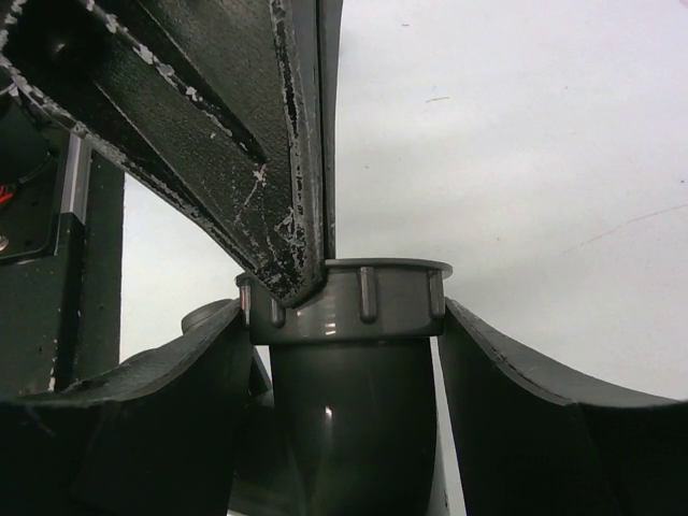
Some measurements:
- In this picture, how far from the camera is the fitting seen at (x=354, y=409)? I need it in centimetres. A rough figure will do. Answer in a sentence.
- I'd say 11 cm.
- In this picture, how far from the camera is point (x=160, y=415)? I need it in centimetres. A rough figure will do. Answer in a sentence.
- I'd say 7 cm.
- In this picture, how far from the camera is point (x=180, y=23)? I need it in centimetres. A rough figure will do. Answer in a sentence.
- I'd say 9 cm.
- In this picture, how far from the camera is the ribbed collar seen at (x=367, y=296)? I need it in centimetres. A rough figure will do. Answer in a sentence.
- I'd say 11 cm.
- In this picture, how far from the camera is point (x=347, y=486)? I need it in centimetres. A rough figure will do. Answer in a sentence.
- I'd say 11 cm.
